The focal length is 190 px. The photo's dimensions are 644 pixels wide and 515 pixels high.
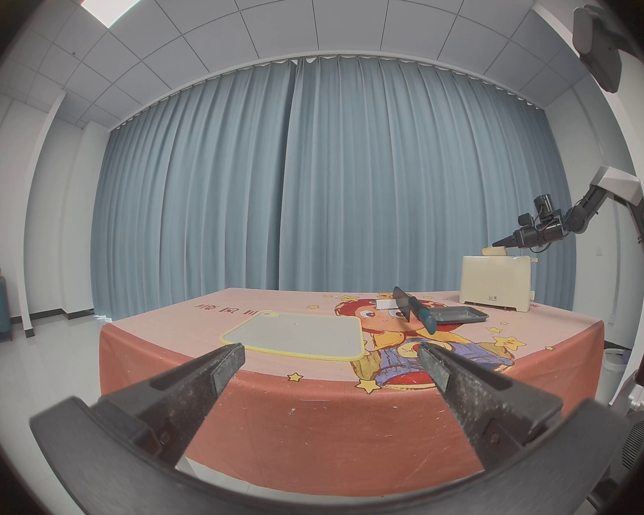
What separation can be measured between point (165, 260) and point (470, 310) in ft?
6.856

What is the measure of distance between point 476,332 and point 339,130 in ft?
4.867

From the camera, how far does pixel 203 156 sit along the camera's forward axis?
1.374m

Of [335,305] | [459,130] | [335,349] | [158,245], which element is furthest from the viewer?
[158,245]

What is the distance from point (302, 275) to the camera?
129.5 centimetres

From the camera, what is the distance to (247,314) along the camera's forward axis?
0.456 metres

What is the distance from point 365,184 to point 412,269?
27.30 inches

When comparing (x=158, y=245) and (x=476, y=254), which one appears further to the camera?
(x=158, y=245)

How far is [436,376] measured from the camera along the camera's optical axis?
7.4cm

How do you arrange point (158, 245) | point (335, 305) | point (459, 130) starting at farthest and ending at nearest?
1. point (158, 245)
2. point (459, 130)
3. point (335, 305)

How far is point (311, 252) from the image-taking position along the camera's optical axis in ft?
4.174

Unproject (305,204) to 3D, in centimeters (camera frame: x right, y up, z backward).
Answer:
(-11.7, 37.7, -129.3)

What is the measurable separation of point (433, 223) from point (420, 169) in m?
0.412

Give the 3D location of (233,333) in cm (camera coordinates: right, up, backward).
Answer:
(-17.2, -14.7, -32.9)

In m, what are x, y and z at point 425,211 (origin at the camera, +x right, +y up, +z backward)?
(0.732, 0.322, -1.202)

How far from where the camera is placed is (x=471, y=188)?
117.4 centimetres

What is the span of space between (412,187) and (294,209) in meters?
0.867

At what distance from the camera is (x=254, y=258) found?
1.305m

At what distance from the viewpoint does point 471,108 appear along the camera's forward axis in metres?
1.136

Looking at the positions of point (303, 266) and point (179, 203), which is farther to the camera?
point (179, 203)

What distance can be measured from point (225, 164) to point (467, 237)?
1997 mm

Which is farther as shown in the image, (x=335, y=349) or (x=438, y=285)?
(x=438, y=285)

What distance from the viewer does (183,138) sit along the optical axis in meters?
1.387
